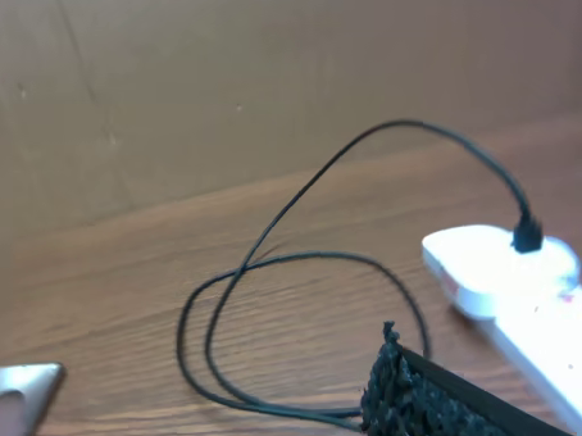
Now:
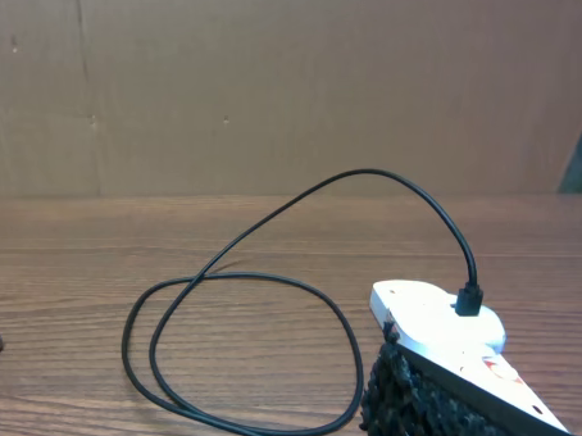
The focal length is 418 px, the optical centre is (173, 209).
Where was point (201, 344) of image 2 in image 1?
[255, 335]
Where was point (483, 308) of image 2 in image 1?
[548, 240]
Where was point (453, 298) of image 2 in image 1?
[510, 236]
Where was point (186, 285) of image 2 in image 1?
[230, 279]
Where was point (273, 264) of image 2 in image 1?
[315, 241]
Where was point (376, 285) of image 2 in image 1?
[425, 239]
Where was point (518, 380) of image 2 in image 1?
out of view
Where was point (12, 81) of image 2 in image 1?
[27, 121]
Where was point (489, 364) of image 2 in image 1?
[568, 299]
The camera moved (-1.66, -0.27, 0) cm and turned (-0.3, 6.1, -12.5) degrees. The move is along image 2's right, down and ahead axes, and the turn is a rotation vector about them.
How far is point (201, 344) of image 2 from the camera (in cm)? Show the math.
In image 1: (255, 335)
Lens distortion: small
Without the rotation = (255, 335) rotated by (0.3, -6.1, 12.5) degrees = (181, 341)
Parallax in x = 181 - 201 = -20 px
Pixels from centre = 181 - 173 = 8 px
Depth = (focal length * move right - pixels from centre * move ahead) / parallax = (418 * (-1.66) - 8 * 0) / (-20) = (-693.88 - 0) / (-20) = -693.88 / (-20) = 34.7 cm
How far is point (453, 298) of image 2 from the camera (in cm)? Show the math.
In image 1: (510, 236)
Lens distortion: small
Without the rotation = (510, 236) rotated by (0.3, -6.1, 12.5) degrees = (430, 294)
Parallax in x = 430 - 453 = -23 px
Pixels from centre = 430 - 173 = 257 px
Depth = (focal length * move right - pixels from centre * move ahead) / parallax = (418 * (-1.66) - 257 * 0) / (-23) = (-693.88 - 0) / (-23) = -693.88 / (-23) = 30.2 cm
